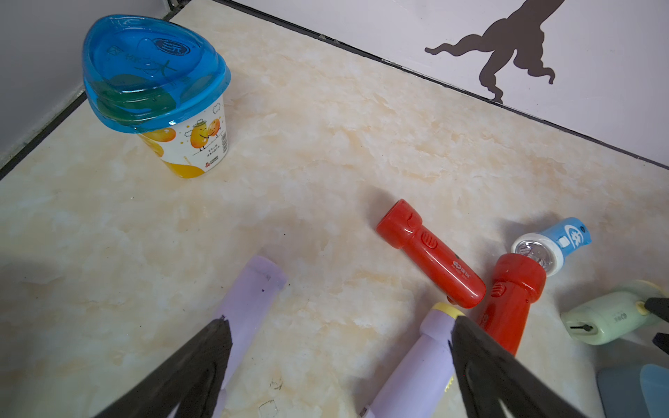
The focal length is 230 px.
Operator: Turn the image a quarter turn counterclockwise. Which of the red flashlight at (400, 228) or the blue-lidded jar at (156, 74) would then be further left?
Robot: the blue-lidded jar
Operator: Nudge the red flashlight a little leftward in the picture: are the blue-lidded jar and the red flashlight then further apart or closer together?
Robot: closer together
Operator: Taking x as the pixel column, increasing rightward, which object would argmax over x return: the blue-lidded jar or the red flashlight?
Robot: the red flashlight
